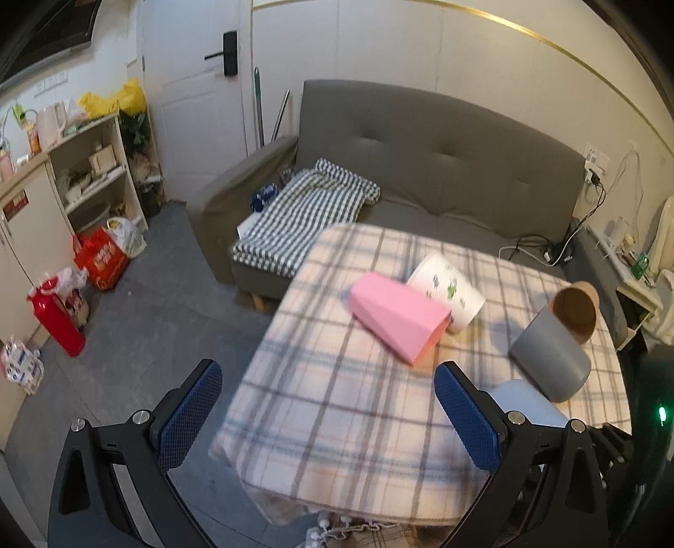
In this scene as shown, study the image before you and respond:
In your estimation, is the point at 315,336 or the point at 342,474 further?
the point at 315,336

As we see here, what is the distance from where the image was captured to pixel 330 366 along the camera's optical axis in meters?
0.246

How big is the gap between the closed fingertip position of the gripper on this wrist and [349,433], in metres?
0.115

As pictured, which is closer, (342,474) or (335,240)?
(342,474)

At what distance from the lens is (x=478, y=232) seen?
81.3 cm

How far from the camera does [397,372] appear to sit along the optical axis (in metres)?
0.242

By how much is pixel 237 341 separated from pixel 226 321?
10.3 centimetres

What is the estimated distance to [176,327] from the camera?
0.871 metres

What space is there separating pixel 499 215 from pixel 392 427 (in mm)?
912

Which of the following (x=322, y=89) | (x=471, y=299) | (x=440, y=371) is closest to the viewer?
(x=440, y=371)

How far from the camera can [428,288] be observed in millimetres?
258

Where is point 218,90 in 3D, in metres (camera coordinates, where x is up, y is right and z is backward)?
(0.996, -0.548, -0.937)

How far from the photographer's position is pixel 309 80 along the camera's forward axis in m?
0.768

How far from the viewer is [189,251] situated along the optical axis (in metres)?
1.181

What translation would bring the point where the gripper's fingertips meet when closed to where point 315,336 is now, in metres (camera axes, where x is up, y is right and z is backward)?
(-0.015, -0.012, -0.140)

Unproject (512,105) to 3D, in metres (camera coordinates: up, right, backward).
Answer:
(0.685, 0.693, -0.596)

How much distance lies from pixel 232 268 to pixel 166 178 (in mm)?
1325

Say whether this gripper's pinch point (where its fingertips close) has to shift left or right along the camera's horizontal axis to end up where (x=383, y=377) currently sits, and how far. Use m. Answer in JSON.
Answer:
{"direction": "right", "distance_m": 0.055}

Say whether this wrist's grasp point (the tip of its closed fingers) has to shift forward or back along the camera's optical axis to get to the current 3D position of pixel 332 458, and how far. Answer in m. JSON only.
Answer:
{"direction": "forward", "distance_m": 0.052}

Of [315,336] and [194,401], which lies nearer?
[194,401]

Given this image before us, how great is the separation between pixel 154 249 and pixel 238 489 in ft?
4.147

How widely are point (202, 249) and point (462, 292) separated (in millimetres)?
738

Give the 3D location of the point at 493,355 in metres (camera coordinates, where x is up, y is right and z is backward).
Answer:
(-0.079, 0.195, -0.252)

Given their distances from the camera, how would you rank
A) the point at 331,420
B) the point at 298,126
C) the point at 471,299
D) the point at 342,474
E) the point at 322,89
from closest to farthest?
1. the point at 342,474
2. the point at 331,420
3. the point at 471,299
4. the point at 322,89
5. the point at 298,126

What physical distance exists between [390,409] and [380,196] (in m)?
0.852

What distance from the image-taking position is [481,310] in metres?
0.302

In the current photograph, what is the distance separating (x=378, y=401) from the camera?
0.220 metres
